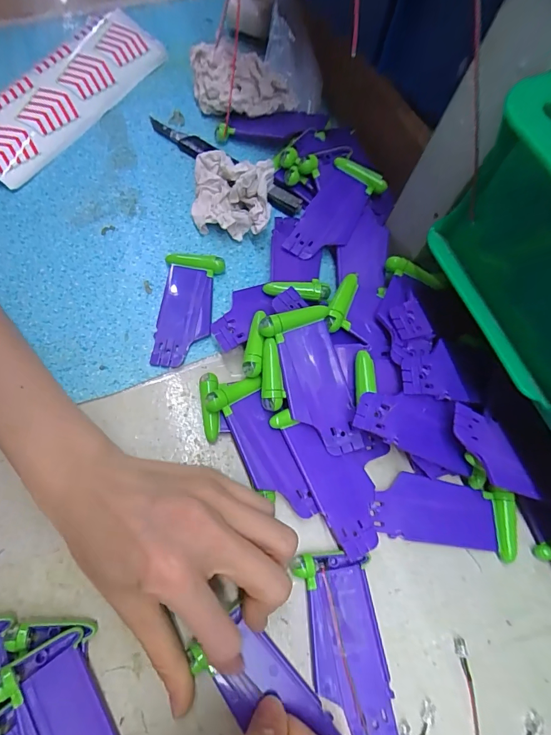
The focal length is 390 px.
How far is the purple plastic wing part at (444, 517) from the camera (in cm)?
22.9
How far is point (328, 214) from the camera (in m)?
0.283
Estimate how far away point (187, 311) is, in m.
0.273
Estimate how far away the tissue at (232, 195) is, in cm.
29.5
